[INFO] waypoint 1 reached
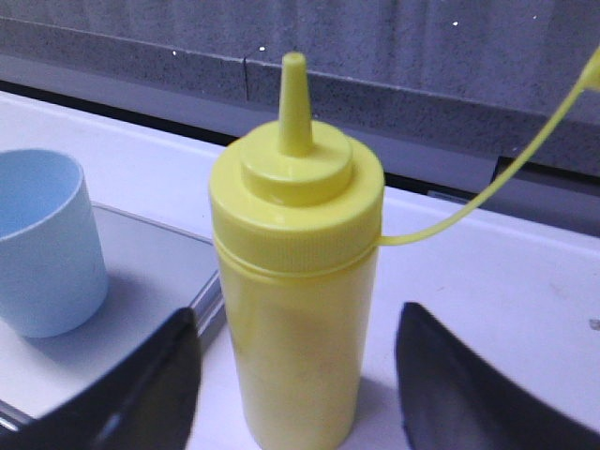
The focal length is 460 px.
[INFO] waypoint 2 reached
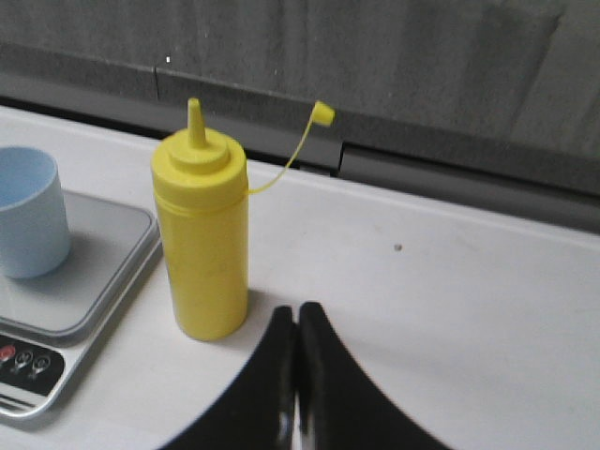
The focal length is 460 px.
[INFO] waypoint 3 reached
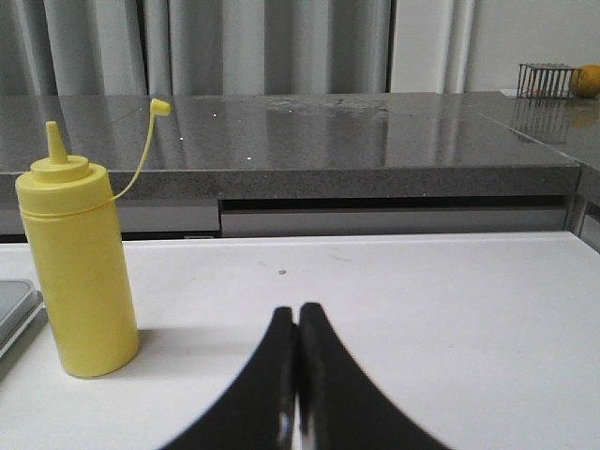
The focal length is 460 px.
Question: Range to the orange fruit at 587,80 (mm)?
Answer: The camera is 1007 mm from the orange fruit at 587,80.

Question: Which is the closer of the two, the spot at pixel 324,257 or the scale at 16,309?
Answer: I'd say the scale at 16,309.

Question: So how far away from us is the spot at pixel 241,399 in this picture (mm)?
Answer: Roughly 74 mm.

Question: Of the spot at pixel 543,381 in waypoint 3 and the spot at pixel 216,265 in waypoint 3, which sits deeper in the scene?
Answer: I think the spot at pixel 216,265 in waypoint 3.

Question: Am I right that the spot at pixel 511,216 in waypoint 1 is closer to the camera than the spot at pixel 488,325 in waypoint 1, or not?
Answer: no

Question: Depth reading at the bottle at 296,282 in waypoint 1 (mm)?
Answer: Roughly 157 mm from the viewpoint.

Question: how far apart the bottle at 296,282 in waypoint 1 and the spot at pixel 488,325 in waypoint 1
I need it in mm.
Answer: Roughly 203 mm.

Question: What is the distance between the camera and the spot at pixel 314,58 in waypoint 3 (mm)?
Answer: 1146 mm, roughly.

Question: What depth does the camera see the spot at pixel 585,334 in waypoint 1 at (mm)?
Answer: 301 mm.

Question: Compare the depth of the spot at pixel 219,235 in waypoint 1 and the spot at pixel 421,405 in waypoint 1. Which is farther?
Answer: The spot at pixel 219,235 in waypoint 1 sits farther back.

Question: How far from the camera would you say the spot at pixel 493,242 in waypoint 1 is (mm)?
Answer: Estimated at 366 mm.

